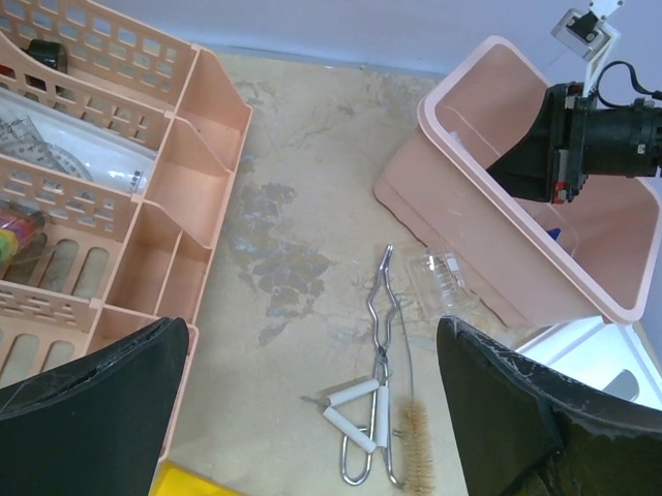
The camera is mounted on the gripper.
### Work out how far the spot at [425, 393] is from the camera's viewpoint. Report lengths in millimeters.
450 mm

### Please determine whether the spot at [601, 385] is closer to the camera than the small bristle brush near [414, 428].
no

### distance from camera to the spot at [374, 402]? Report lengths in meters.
0.416 m

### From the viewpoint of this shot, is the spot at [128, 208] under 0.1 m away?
no

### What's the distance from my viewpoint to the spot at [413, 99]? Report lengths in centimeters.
62.3 cm

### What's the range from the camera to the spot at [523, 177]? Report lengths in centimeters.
42.0 cm

